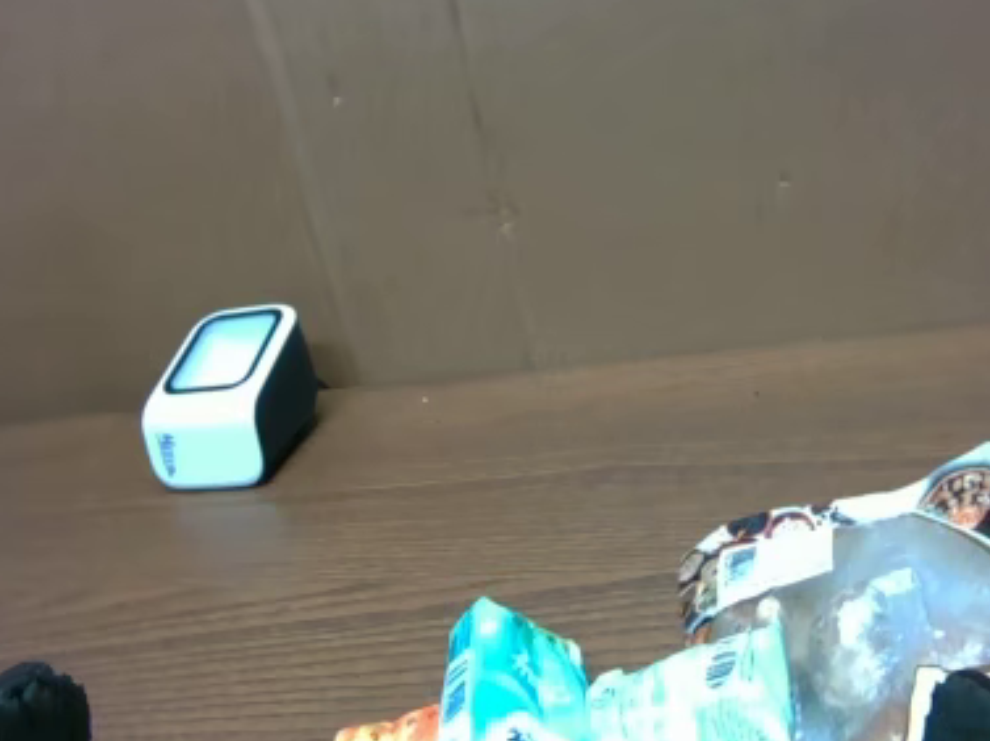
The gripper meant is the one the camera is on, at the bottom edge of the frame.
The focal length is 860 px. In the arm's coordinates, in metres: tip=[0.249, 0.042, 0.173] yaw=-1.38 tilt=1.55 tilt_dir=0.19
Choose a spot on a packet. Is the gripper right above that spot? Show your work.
Packet: at (513, 702)
Where the gripper would land: below the picture
Error right in the picture ≈ -0.033 m
Error up in the picture ≈ 0.150 m
Picture right, in the arm's axes = (cos(yaw), sin(yaw)) = (cos(-1.38), sin(-1.38)) = (0.190, -0.982)
Picture up, in the arm's axes = (-sin(yaw), cos(yaw)) = (0.982, 0.190)
Move = error right × picture right + error up × picture up = -0.033 × (0.190, -0.982) + 0.150 × (0.982, 0.190) = (0.141, 0.061) m
Goal = tip + move = (0.249, 0.042) + (0.141, 0.061) = (0.390, 0.103) m
Distance to move = √(0.141² + 0.061²) = 0.154 m
Lined up (within 0.02 m)? 0.154 ≥ 0.02, so no
